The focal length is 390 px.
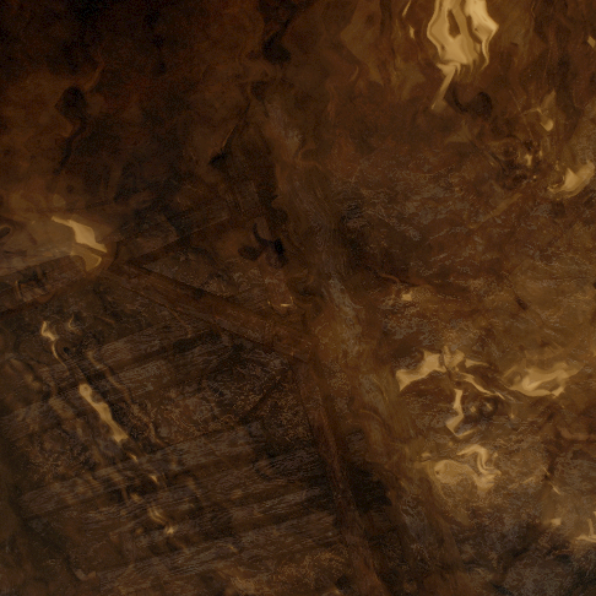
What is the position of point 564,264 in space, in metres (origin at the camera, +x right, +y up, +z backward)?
(1.93, 0.24, -2.72)

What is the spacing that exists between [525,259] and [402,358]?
1.22 m

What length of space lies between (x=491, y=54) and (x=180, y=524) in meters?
4.04

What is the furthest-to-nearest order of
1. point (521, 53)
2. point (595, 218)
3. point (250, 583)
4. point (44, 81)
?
point (250, 583)
point (595, 218)
point (521, 53)
point (44, 81)

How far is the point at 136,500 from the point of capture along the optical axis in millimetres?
3282

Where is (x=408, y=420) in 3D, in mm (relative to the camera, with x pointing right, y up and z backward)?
(760, -833, -2596)

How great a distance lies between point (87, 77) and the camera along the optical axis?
2.31 m

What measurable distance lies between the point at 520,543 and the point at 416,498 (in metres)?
1.46

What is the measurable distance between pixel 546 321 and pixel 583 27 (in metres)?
1.99

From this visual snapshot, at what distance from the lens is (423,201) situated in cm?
318

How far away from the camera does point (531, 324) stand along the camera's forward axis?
2885 millimetres

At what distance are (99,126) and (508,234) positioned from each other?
2.94m

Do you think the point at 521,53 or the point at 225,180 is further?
the point at 225,180

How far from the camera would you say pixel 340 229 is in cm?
278

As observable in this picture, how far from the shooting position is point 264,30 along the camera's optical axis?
2289 millimetres

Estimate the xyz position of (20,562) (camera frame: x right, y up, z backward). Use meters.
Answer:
(-2.31, -2.22, -3.37)

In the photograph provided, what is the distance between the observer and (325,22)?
2.43 m

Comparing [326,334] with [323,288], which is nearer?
[323,288]

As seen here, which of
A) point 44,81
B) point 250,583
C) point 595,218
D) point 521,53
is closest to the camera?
point 44,81

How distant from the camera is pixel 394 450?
8.17 ft

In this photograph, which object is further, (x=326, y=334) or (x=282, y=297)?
(x=326, y=334)

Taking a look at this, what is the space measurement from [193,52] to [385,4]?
118 cm

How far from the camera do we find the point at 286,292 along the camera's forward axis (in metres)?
2.82
